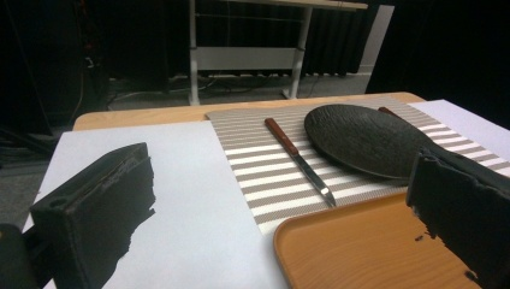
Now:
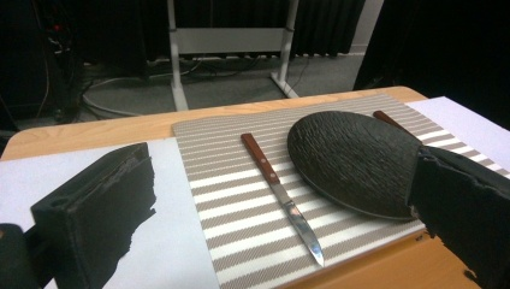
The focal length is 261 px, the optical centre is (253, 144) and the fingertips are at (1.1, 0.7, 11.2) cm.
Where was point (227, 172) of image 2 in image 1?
[255, 145]
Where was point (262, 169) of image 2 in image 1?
[284, 143]
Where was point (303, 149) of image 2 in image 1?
[318, 131]
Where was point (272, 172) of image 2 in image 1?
[292, 145]
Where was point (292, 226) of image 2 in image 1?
[310, 183]
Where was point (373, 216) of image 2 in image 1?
[378, 176]
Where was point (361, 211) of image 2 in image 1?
[368, 172]
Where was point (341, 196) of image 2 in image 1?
[351, 162]
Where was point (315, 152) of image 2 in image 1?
[328, 133]
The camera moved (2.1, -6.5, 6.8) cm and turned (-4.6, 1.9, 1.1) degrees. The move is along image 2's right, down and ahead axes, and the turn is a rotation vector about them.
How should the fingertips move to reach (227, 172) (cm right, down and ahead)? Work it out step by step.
In image 1: (255, 145)
Lens distortion: small
Corrected for the turn = (255, 145) rotated by (4.6, -1.9, -1.1) degrees = (246, 124)
Disparity in y = 124 - 172 = -48 px
Pixels from centre = 124 - 144 = -20 px
Depth = (focal length * move down - pixels from centre * move ahead) / disparity = (261 * (-6.5) - (-20) * 6.8) / (-48) = (-1696.5 - (-136)) / (-48) = -1560.5 / (-48) = 32.5 cm
Right of the camera = (x - centre x) * depth / focal length = (227 - 253) * 32.5 / 261 = -3.2 cm
Down from the camera = (y - centre y) * depth / focal length = (172 - 144) * 32.5 / 261 = 3.5 cm
Offset = (right, down, depth) - fingertips = (-3.2, 3.5, 32.5) - (1.1, 0.7, 11.2) = (-4.3, 2.8, 21.3) cm
Between the fingers? no
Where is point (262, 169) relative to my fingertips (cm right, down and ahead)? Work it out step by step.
In image 1: (284, 143)
Lens distortion: small
Corrected for the turn = (284, 143) rotated by (4.6, -1.9, -1.1) degrees = (275, 122)
Disparity in y = 122 - 169 = -47 px
Pixels from centre = 122 - 144 = -22 px
Depth = (focal length * move down - pixels from centre * move ahead) / disparity = (261 * (-6.5) - (-22) * 6.8) / (-47) = (-1696.5 - (-149.6)) / (-47) = -1546.9 / (-47) = 32.9 cm
Right of the camera = (x - centre x) * depth / focal length = (262 - 253) * 32.9 / 261 = 1.1 cm
Down from the camera = (y - centre y) * depth / focal length = (169 - 144) * 32.9 / 261 = 3.2 cm
Offset = (right, down, depth) - fingertips = (1.1, 3.2, 32.9) - (1.1, 0.7, 11.2) = (0.0, 2.5, 21.7) cm
Between the fingers? no
